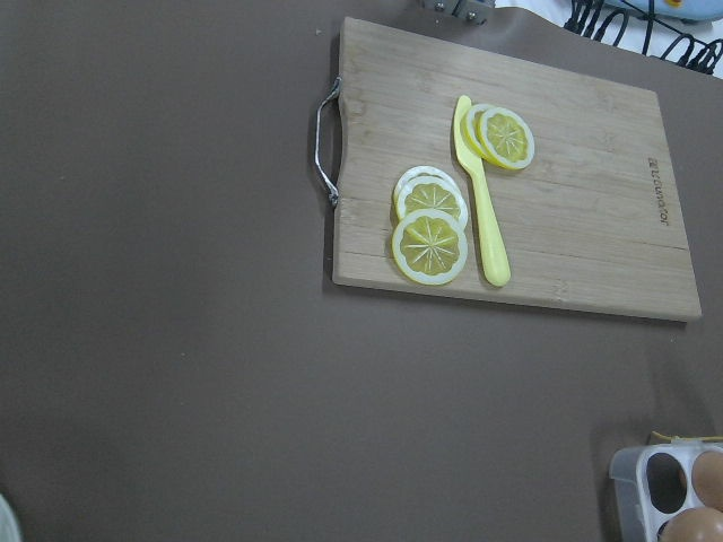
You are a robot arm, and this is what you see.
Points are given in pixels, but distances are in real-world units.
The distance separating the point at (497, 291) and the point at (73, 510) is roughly 317 mm.
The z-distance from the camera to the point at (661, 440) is 427 mm.
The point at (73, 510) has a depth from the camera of 302 mm.
